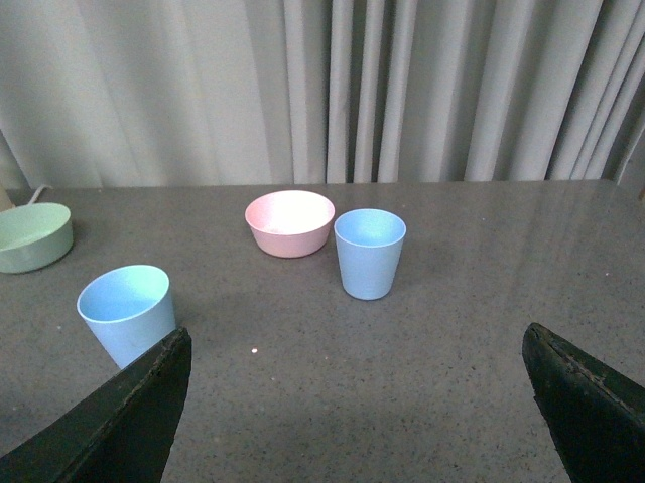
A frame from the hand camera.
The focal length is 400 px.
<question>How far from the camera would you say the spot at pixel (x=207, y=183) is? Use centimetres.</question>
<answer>I'd estimate 74.3 centimetres.</answer>
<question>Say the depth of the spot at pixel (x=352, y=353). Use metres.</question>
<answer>Around 0.390 metres.</answer>
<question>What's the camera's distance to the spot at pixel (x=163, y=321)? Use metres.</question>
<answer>Maybe 0.356 metres.</answer>
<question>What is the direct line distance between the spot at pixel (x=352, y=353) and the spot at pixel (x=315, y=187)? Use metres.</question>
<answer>Close to 0.387 metres.</answer>
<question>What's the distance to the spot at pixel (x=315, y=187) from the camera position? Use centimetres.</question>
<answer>Roughly 71.3 centimetres.</answer>
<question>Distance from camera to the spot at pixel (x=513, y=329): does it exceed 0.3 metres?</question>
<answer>yes</answer>
